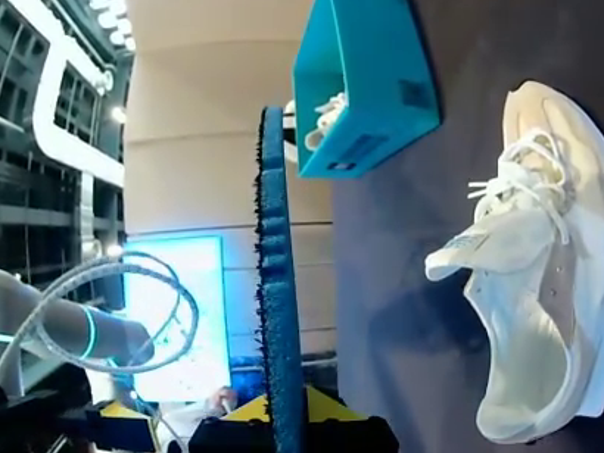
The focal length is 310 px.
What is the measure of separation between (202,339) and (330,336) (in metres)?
0.892

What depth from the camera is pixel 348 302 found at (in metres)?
0.830

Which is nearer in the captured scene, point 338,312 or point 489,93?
point 489,93

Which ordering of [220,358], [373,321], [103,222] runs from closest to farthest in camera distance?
[373,321]
[220,358]
[103,222]

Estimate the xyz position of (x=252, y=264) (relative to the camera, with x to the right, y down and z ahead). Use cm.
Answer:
(-31.8, 23.9, 197.4)

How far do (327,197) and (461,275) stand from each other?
1.767 metres

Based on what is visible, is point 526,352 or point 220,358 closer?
point 526,352

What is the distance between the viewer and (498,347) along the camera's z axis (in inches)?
7.66

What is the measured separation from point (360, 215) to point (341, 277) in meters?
0.238

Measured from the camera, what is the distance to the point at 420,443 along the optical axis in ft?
1.358

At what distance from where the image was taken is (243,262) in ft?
6.461

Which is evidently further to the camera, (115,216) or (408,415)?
(115,216)

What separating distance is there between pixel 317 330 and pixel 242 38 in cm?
227.5

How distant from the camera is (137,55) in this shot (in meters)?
1.917

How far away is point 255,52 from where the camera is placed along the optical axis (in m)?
2.080

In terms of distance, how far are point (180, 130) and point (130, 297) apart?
3.805 ft

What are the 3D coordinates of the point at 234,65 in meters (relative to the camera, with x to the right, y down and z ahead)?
(-0.477, -1.212, 2.046)

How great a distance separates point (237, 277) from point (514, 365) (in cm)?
184.5

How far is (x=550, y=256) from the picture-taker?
0.449ft

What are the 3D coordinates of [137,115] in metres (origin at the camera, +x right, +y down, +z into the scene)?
(-1.151, -0.840, 1.907)

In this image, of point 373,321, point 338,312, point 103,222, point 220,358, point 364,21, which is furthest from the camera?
point 103,222

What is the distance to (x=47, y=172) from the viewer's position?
4119mm

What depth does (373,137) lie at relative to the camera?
0.468m
